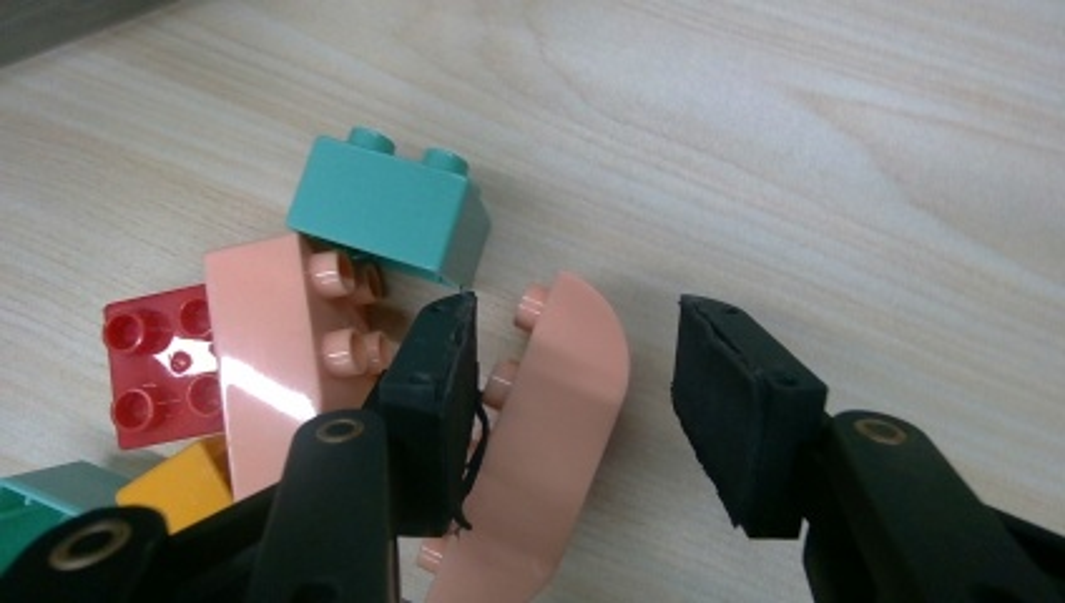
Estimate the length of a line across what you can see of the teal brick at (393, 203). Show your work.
True size ≈ 2.0 cm
Edges: (376, 260), (408, 160)
Size in pixels = sqrt((408 - 376)^2 + (260 - 160)^2) = 105 px
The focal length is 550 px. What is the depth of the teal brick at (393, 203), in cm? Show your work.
Depth = focal length * true size / size in pixels = 550 * 2.0 / 105 = 10.5 cm
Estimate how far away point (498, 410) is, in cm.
9.1
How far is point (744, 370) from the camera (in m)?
0.07
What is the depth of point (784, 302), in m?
0.13
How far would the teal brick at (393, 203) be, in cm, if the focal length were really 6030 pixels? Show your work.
Depth = focal length * true size / size in pixels = 6030 * 2.0 / 105 = 114.9 cm
